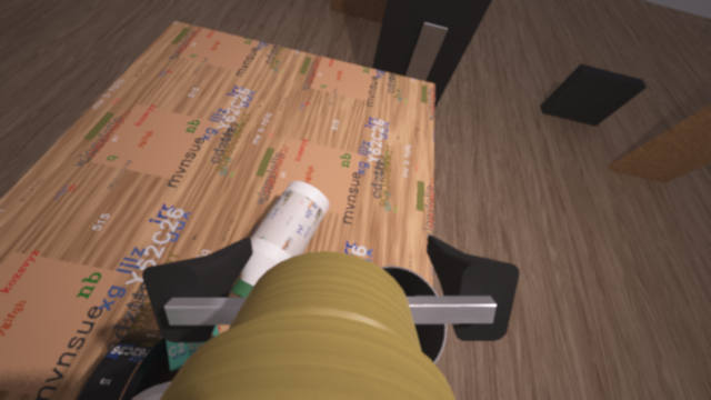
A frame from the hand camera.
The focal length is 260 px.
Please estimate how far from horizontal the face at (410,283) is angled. 85 deg
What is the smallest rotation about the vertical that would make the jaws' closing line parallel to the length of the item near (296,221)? 66 deg
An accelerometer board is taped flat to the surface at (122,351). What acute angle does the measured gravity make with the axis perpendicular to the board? 39 deg
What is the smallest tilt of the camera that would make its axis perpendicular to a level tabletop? 30 deg
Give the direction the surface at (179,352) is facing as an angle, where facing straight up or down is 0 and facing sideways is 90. 0 deg
